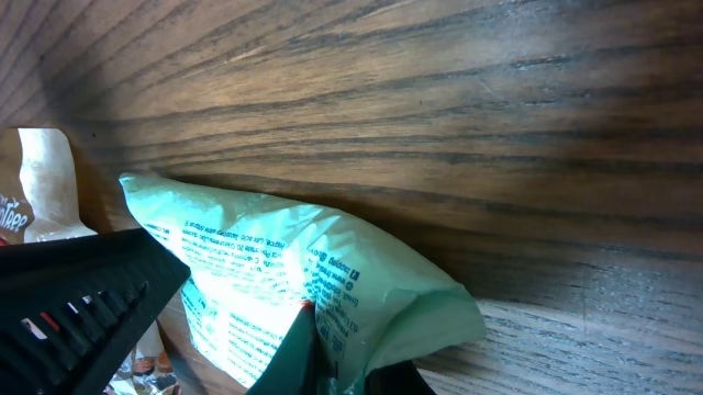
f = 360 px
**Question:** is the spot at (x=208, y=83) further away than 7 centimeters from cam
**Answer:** yes

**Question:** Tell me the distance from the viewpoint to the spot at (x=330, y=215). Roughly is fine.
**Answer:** 9 centimeters

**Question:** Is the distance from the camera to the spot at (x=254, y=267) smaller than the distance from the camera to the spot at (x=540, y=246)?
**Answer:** no

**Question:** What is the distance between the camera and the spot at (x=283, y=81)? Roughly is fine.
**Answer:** 9 centimeters

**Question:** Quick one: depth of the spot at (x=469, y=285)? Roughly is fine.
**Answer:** 9 centimeters

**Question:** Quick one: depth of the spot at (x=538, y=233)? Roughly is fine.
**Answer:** 7 centimeters

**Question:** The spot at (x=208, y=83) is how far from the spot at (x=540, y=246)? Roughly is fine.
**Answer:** 9 centimeters

